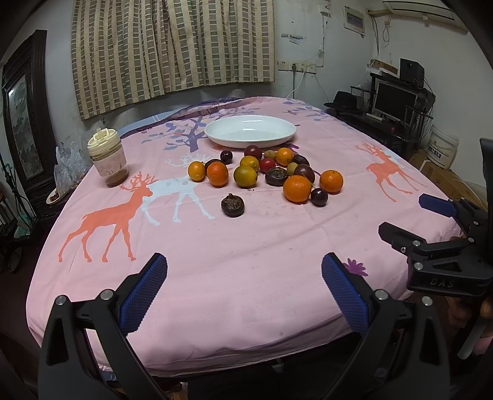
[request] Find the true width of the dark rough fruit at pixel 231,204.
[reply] ~0.033 m
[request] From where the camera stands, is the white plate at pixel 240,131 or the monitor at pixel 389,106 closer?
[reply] the white plate
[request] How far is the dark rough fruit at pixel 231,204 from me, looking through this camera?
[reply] ~0.273 m
